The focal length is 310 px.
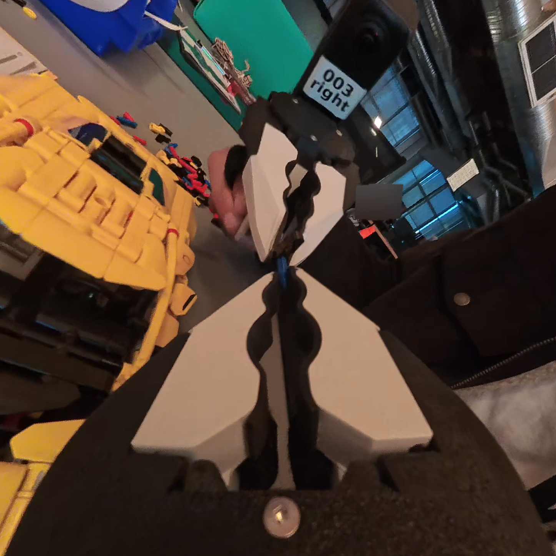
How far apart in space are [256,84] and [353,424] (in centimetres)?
138.9

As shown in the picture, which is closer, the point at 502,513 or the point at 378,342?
the point at 502,513

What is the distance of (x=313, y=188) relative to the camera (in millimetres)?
200

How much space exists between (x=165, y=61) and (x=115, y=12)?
0.846ft

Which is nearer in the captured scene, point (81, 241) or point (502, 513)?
point (502, 513)

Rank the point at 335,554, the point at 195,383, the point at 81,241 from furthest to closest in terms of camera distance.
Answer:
the point at 81,241 > the point at 195,383 > the point at 335,554

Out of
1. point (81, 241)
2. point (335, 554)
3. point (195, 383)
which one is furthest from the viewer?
point (81, 241)

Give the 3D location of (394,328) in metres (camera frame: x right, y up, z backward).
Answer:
(0.136, -0.061, -0.351)

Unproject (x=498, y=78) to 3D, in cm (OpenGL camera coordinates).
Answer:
(304.9, 271.8, -440.5)

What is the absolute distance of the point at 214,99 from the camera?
705mm

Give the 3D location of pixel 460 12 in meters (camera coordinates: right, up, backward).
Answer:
(2.448, 3.496, -4.344)

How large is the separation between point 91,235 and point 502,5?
4211 millimetres

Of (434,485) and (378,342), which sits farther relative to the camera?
(378,342)

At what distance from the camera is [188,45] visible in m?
0.795

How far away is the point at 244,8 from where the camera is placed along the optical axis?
44.02 inches

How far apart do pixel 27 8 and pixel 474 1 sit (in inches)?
215.65

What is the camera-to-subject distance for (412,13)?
7.56 inches

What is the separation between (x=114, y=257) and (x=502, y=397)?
0.340 meters

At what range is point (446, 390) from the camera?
0.073 meters

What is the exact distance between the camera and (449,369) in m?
0.308

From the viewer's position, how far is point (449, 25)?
15.072 ft

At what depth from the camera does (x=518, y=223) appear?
321mm

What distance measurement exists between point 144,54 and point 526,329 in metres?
0.613
